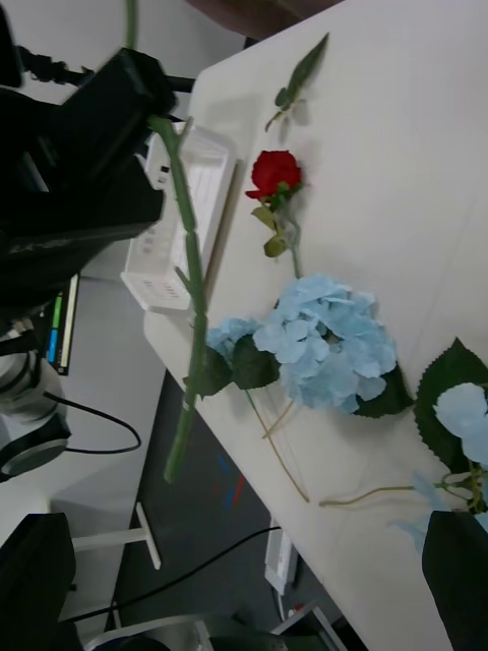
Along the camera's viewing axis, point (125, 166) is 0.184 m out.
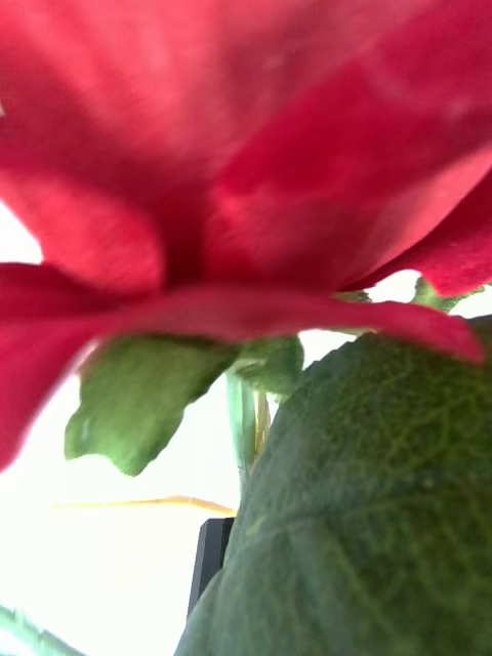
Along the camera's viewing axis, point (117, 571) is 0.135 m out.
